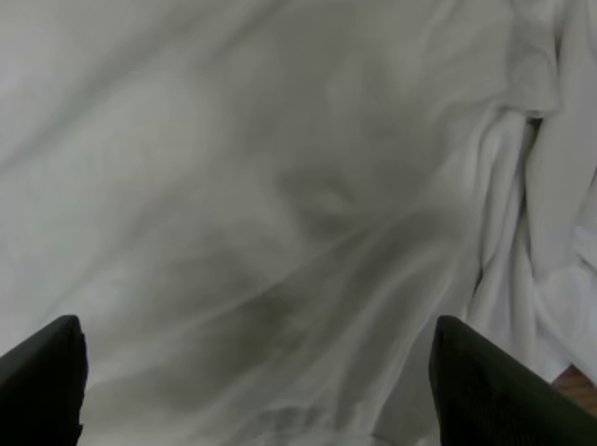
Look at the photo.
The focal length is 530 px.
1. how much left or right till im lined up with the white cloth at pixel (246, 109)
left 0.6 cm
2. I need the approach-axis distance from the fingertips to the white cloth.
12.7 cm
